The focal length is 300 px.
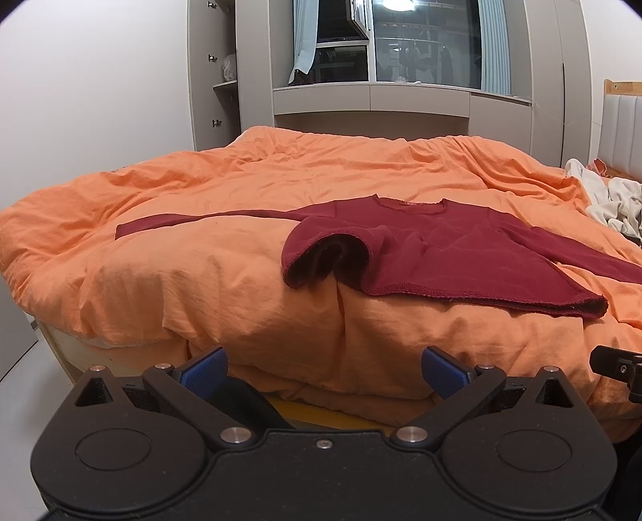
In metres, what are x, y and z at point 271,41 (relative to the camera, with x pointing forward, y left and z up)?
(1.665, 0.398, 1.712)

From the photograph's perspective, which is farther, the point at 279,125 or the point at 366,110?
the point at 279,125

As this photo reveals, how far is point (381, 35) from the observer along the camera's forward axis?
2075mm

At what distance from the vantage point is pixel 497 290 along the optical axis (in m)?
0.248

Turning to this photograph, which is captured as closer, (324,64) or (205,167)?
(205,167)

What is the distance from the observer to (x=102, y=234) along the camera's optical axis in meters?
0.478

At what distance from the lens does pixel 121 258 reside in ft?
1.026

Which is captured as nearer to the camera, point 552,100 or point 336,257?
point 336,257

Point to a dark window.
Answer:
(425, 40)

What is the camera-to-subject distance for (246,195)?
0.795m

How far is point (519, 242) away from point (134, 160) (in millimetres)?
1938

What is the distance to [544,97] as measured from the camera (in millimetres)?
1368

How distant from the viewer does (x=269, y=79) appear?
1.809 metres

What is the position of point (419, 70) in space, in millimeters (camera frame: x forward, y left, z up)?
(2191, -860, 1898)

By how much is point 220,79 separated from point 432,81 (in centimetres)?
187.9

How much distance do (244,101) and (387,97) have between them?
1056mm

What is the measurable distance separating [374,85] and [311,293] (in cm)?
195.1

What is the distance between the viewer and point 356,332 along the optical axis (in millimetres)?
257
